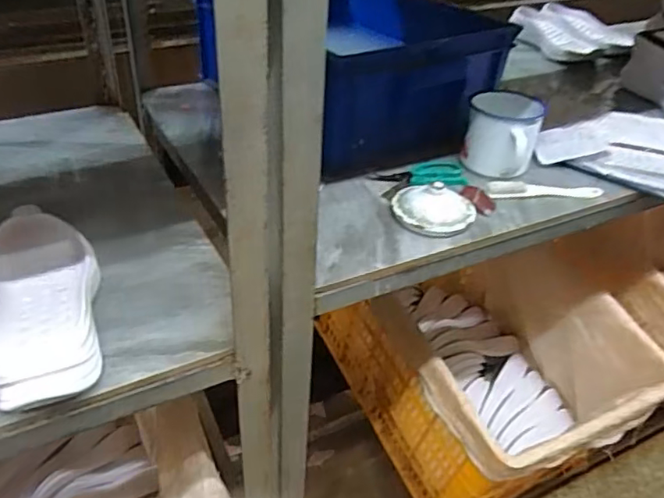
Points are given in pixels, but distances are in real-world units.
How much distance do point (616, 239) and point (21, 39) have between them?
6.701 feet

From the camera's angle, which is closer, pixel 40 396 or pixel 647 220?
pixel 40 396

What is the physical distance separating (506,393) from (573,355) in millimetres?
180

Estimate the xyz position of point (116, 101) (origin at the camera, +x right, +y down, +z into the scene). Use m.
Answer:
(-0.390, -0.267, 1.026)

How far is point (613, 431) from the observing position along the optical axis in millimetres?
1125

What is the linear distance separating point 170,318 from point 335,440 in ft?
3.611

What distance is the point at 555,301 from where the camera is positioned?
1.693 metres

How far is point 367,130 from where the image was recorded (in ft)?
2.746

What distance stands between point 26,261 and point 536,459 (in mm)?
862

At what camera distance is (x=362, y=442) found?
61.08 inches

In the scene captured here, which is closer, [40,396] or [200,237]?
[40,396]

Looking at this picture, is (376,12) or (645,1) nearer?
(376,12)

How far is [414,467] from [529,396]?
0.338 meters

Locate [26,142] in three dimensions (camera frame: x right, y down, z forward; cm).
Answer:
(-47.9, -16.7, 88.1)

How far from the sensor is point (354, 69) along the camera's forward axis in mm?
743

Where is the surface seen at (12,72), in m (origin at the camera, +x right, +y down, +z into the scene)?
(-0.889, -0.493, 1.566)

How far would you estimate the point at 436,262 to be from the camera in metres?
0.700

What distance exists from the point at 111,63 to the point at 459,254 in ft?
2.369

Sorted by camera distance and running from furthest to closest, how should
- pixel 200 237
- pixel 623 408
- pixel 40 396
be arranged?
pixel 623 408, pixel 200 237, pixel 40 396

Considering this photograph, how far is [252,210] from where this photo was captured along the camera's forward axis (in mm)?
468

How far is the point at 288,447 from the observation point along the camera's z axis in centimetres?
68.1

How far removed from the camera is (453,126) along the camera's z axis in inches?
35.38

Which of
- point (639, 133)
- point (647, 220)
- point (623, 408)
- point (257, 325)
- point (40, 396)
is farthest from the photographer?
point (647, 220)
